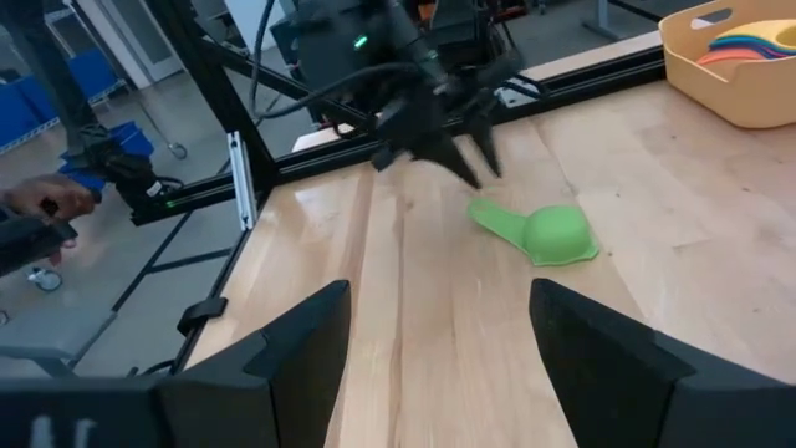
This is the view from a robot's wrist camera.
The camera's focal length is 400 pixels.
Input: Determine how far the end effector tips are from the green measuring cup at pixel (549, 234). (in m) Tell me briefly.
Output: 0.280 meters in a straight line.
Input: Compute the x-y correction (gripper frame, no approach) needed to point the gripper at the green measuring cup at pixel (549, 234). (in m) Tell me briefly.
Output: The gripper should go 0.123 meters right and 0.077 meters down.
